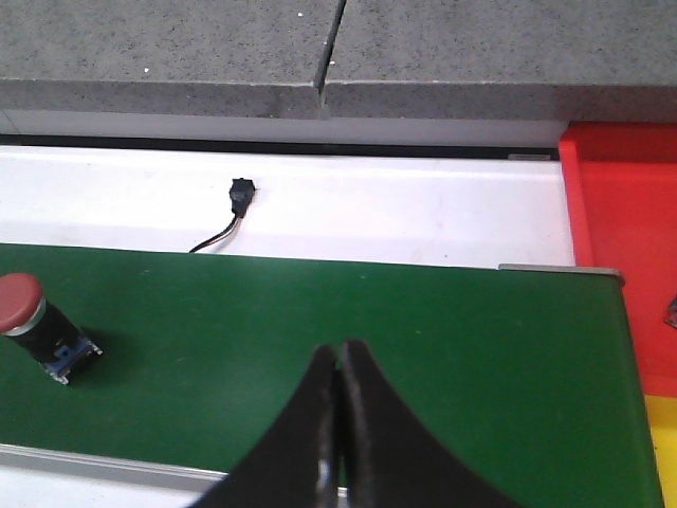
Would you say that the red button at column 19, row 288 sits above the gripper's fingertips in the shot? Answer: yes
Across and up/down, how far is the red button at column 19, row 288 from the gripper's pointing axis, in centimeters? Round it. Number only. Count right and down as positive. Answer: [-18, 5]
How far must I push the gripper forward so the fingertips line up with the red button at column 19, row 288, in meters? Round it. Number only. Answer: 0.16
